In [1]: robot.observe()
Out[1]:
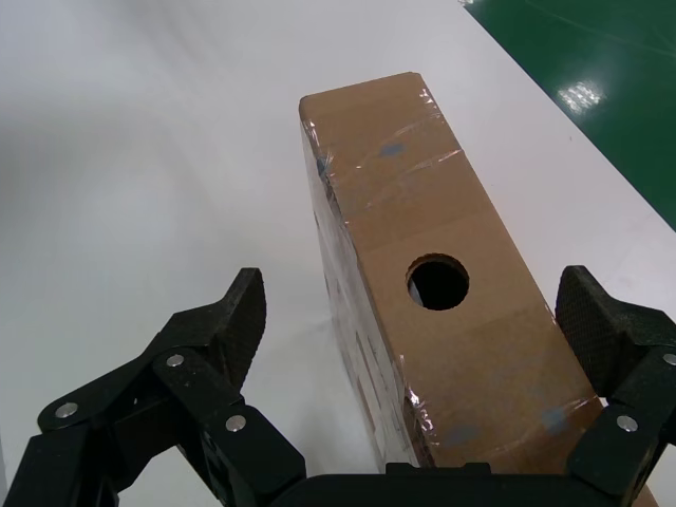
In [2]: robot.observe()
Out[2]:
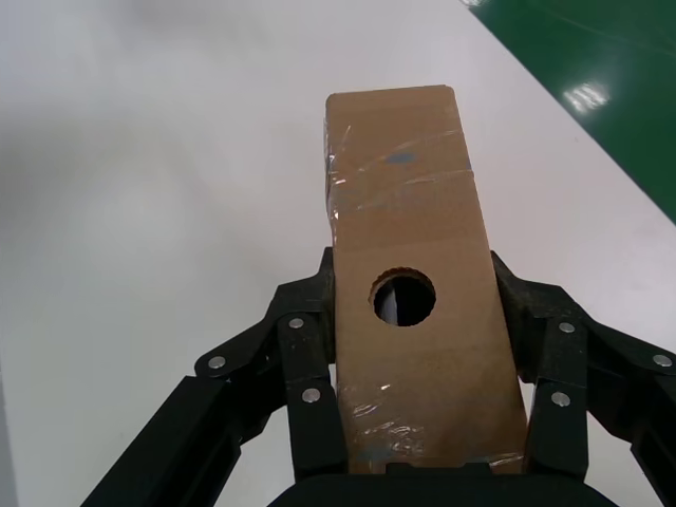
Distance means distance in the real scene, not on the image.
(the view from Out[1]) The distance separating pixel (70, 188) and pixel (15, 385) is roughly 0.184 m.
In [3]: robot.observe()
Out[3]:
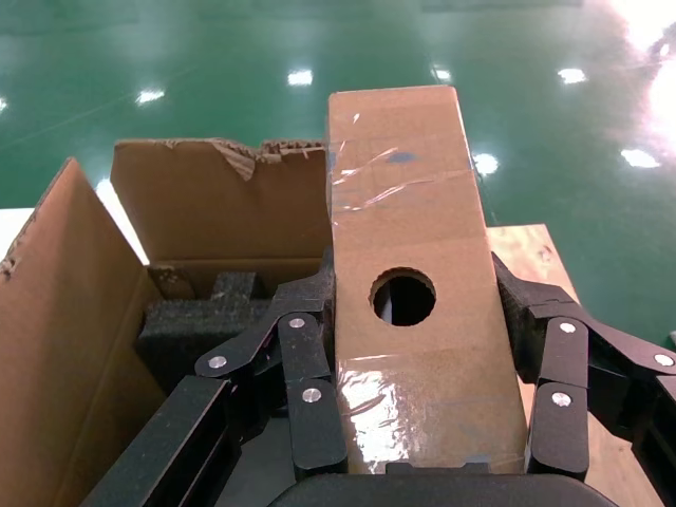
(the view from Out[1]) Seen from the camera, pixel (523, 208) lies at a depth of 0.424 m.
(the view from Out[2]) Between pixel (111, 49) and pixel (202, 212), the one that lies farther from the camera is pixel (111, 49).
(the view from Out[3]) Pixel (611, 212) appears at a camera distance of 1.323 m.
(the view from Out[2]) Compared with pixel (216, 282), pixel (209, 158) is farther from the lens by 0.061 m.
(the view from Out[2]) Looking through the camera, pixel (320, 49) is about 0.524 m away.
